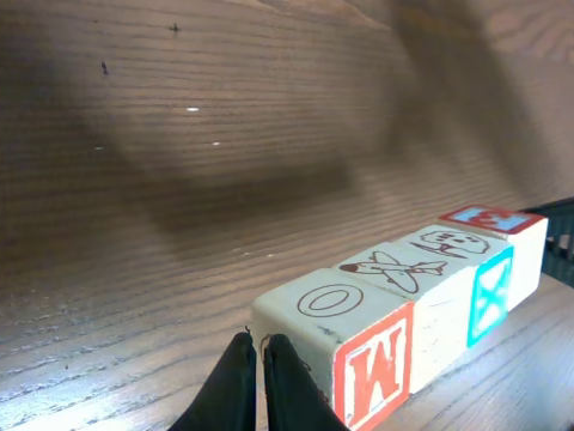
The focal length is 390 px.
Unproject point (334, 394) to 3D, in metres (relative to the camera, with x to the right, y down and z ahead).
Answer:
(0.011, 0.040, 0.088)

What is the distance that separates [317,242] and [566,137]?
422mm

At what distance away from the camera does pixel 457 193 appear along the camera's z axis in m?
0.306

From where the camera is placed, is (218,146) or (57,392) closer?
(57,392)

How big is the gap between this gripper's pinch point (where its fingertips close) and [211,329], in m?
0.078

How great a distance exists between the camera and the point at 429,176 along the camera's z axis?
283 millimetres

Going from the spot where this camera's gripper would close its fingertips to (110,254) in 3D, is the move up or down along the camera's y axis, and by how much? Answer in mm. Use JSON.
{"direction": "up", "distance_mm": 19}

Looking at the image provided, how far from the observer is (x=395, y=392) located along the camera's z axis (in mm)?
105

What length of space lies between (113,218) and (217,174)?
0.164 ft

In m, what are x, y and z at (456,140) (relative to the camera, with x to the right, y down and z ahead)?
(0.131, -0.058, 0.311)

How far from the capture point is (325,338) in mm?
88

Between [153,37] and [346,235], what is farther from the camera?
[346,235]

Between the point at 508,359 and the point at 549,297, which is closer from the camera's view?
the point at 508,359

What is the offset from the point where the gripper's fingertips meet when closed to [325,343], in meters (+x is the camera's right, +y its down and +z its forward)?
(0.016, -0.005, -0.008)

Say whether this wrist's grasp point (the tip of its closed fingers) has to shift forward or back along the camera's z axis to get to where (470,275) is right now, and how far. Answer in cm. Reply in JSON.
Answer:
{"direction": "forward", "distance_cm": 2.7}

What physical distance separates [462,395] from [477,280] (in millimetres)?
207

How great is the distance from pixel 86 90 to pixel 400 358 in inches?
5.50

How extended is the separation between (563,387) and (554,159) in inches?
9.40

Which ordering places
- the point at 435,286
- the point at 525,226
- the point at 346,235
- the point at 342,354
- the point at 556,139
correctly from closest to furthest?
the point at 342,354, the point at 435,286, the point at 525,226, the point at 346,235, the point at 556,139

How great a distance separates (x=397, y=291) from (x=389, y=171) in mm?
158

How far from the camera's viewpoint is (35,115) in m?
0.129

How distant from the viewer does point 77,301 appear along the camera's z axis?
13.4 centimetres

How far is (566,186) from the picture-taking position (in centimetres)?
46.2

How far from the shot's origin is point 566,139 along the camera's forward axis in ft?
1.553

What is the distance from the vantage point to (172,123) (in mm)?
162

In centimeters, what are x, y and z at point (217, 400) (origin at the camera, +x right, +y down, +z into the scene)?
(-1.1, 3.0, 6.2)

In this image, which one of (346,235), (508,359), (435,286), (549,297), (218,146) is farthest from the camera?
(549,297)
